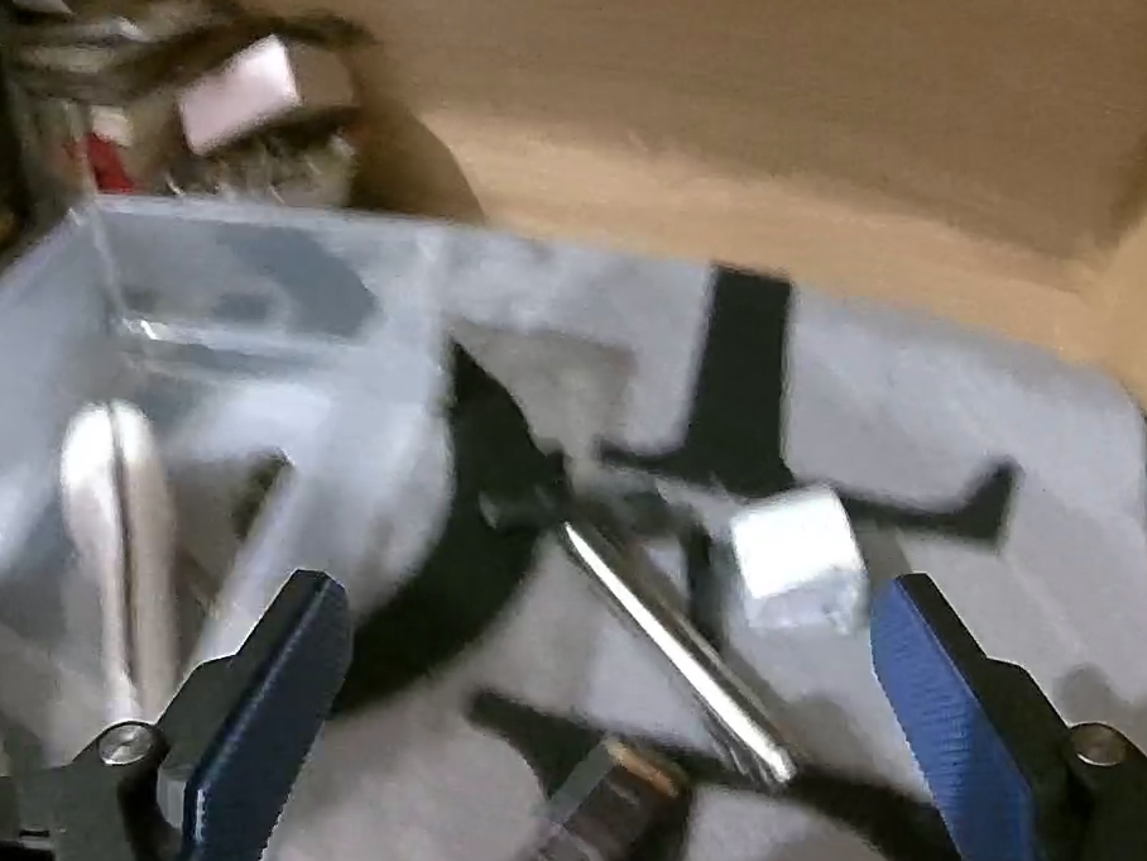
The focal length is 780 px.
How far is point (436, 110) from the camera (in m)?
0.408
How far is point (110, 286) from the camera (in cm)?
28.7
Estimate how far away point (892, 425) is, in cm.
31.9
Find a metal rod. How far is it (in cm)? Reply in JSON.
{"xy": [638, 588], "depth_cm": 23.8}
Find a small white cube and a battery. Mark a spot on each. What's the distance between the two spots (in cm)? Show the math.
Small white cube: at (800, 565), depth: about 22.5 cm
Battery: at (624, 788), depth: about 19.4 cm
Offset in the image plane: about 7.8 cm
Depth offset = 22.5 - 19.4 = 3.1 cm
Total distance = sqrt(offset in the image plane^2 + depth offset^2) = sqrt(7.8^2 + 3.1^2) = 8.4 cm
